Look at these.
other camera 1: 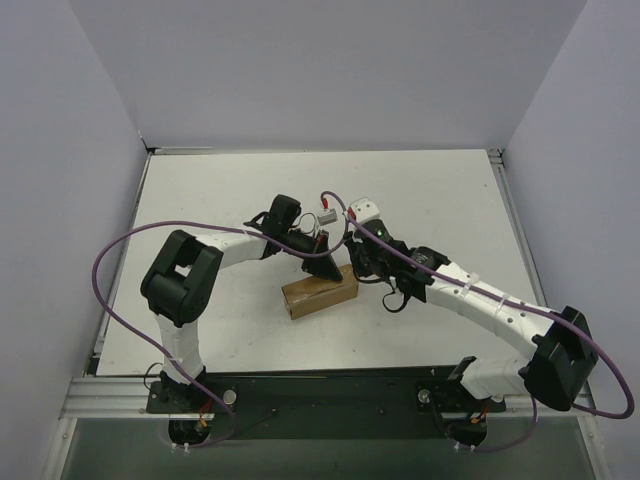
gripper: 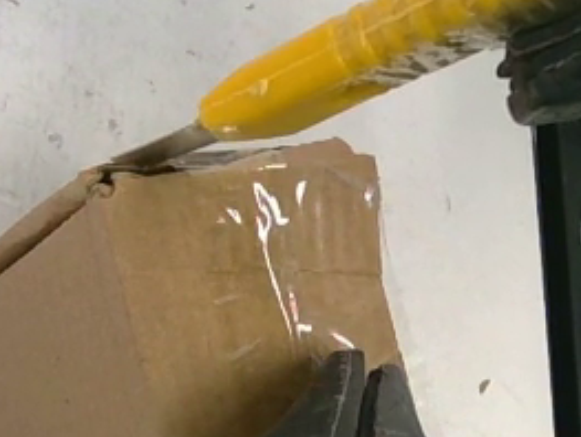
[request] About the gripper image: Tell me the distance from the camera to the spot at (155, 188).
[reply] 5.5 inches.
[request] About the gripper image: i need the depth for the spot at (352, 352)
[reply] 5.8 inches.
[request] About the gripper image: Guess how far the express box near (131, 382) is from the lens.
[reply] 5.2 inches.
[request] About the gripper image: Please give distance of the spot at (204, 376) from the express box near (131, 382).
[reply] 0.4 inches.
